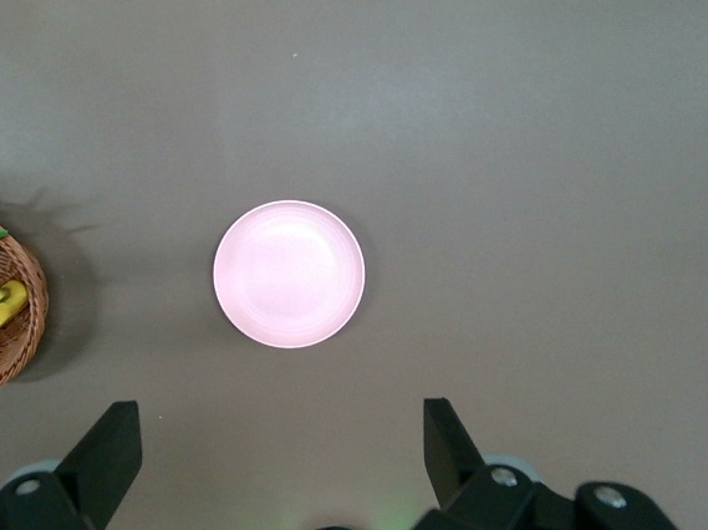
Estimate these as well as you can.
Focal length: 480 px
If a printed copy of the photo were rotated by 180 degrees once, where would the yellow banana be, left or right?

right

Which way should I slide the picture under the crop box to centre the yellow banana, right or left?

right

